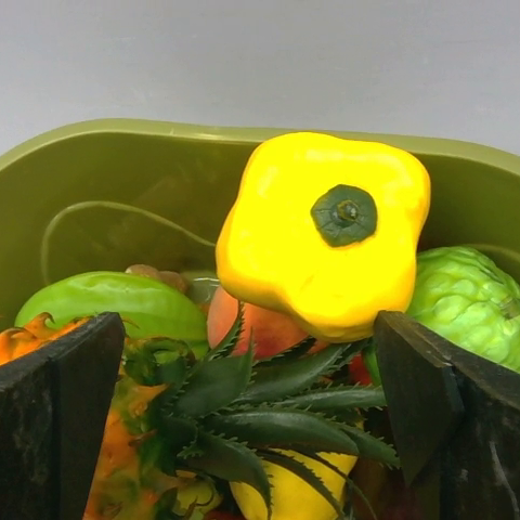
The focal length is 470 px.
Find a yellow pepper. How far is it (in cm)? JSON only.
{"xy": [316, 243], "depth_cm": 15.2}
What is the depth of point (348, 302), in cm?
14.5
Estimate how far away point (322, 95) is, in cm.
26.8
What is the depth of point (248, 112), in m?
0.285
